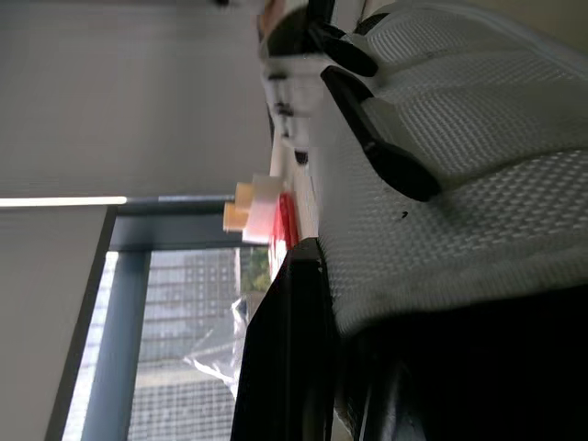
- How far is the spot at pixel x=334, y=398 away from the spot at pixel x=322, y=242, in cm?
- Close to 3.1 cm.
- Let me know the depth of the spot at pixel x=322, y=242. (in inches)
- Approximately 3.1 in.
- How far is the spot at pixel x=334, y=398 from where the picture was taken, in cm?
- It's roughly 6.5 cm from the lens.
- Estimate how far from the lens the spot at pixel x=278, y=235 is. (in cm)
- Around 63.2 cm.
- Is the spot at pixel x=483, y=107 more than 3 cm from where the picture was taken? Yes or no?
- Yes.
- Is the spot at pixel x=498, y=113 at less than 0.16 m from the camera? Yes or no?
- Yes.
